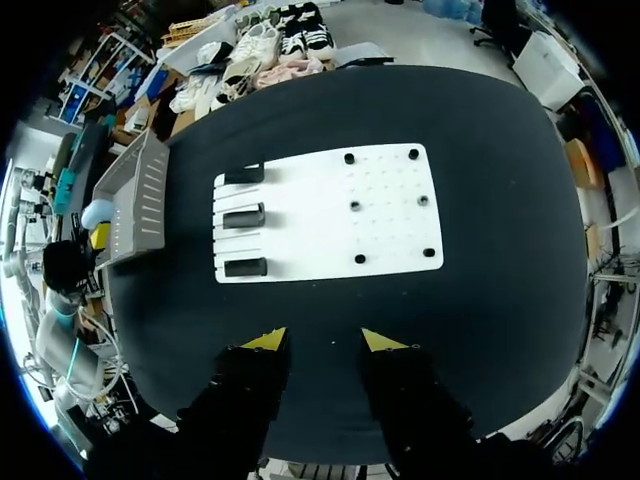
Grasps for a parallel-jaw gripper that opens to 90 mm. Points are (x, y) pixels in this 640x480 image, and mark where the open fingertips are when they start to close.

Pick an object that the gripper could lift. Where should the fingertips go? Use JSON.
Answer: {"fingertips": [[250, 204], [252, 236]]}

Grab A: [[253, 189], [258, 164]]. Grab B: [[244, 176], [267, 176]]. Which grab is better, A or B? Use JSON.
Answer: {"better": "A", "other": "finger_hits_object"}

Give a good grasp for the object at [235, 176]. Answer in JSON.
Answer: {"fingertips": [[248, 192], [249, 164]]}

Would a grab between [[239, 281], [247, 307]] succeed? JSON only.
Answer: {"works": false, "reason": "misses"}

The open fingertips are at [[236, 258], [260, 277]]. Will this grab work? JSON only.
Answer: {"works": false, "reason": "too_narrow"}

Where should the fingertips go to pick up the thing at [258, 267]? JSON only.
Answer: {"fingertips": [[250, 250], [253, 283]]}

